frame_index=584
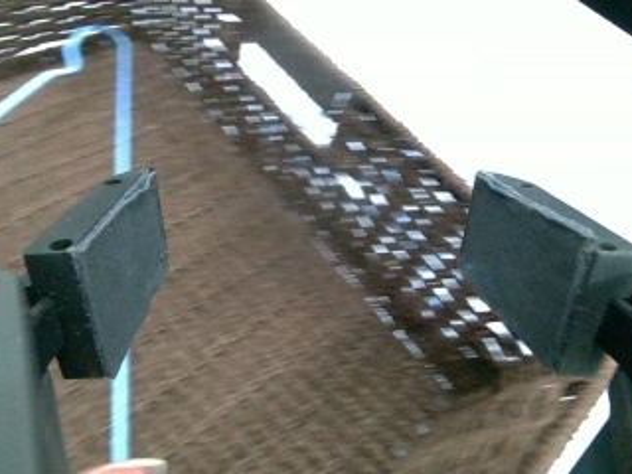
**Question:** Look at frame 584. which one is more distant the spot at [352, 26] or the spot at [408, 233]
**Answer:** the spot at [352, 26]

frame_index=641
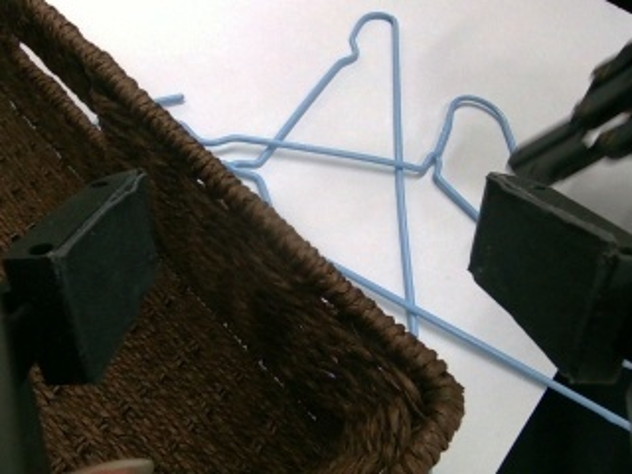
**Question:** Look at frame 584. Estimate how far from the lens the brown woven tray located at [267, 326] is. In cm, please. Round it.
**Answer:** 24 cm

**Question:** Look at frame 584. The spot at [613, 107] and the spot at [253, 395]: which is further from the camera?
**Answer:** the spot at [613, 107]

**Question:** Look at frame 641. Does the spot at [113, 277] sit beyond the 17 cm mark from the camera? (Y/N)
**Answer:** N

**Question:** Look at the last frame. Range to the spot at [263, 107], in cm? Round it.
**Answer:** 30 cm

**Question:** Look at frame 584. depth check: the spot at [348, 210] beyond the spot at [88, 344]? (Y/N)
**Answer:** Y

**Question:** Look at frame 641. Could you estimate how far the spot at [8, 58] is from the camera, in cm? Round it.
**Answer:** 20 cm

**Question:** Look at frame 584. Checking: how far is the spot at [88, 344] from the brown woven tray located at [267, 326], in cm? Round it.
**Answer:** 17 cm

